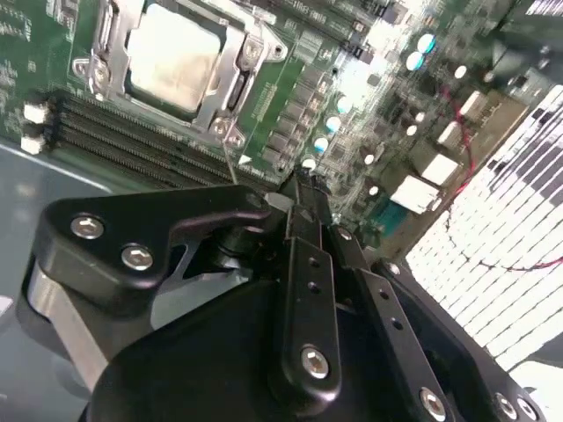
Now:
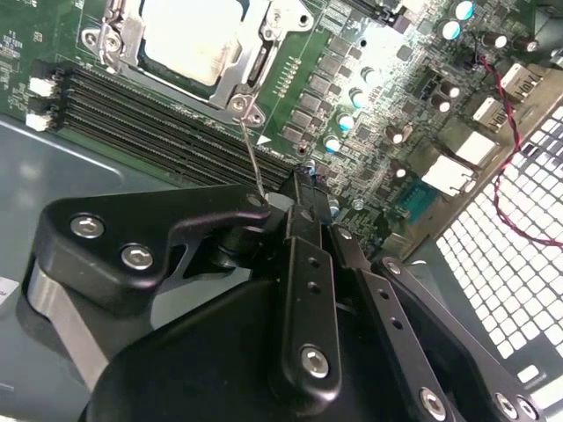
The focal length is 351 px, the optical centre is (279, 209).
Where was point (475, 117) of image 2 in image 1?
[440, 140]
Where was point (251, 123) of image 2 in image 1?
[231, 145]
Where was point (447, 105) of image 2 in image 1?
[414, 128]
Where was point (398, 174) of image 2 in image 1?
[371, 191]
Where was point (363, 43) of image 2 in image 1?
[334, 71]
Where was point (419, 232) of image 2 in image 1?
[391, 246]
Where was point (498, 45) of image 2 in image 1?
[457, 75]
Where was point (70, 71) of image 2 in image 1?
[62, 99]
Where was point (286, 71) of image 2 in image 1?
[263, 98]
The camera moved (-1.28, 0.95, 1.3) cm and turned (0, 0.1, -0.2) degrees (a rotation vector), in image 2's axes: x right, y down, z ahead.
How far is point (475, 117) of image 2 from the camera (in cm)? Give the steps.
Match in image 1: (440, 140)
Lens distortion: small
Without the rotation = (440, 140) rotated by (0, -0.1, 0.2) degrees = (439, 141)
Disparity in x = 439 - 475 = -36 px
Pixels from centre = 439 - 279 = 160 px
Depth = (focal length × move right - pixels from centre × move ahead) / disparity = (351 × (-1.28) - 160 × 1.3) / (-36) = (-449.28 - 208) / (-36) = -657.28 / (-36) = 18.3 cm
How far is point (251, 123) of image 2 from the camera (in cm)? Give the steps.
Match in image 1: (231, 145)
Lens distortion: small
Without the rotation = (231, 145) rotated by (0, -0.1, 0.2) degrees = (231, 145)
Disparity in y = 145 - 123 = 22 px
Pixels from centre = 145 - 209 = -64 px
Depth = (focal length × move down - pixels from centre × move ahead) / disparity = (351 × 0.95 - (-64) × 1.3) / 22 = (333.45 - (-83.2)) / 22 = 416.65 / 22 = 18.9 cm
